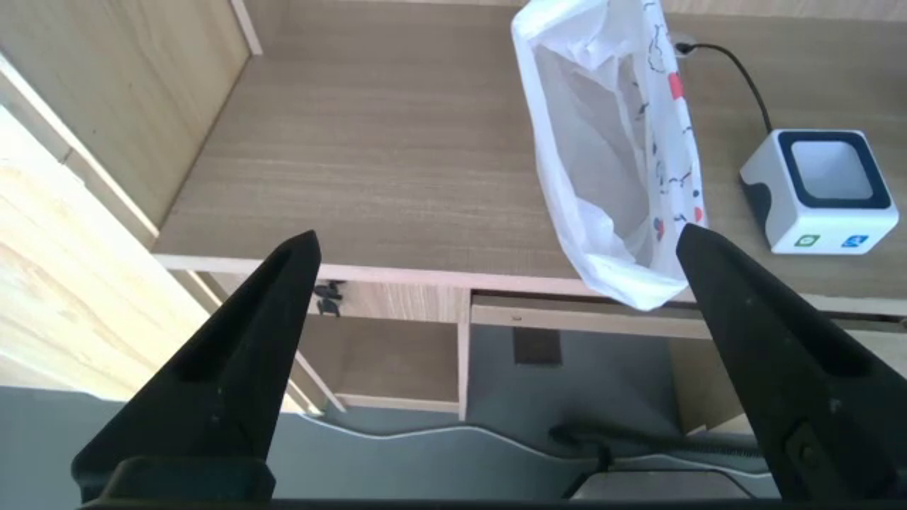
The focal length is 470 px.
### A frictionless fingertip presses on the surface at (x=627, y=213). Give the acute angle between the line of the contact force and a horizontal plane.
Around 78°

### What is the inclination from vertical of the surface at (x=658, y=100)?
Around 10°

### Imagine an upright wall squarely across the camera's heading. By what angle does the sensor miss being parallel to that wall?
Around 56°

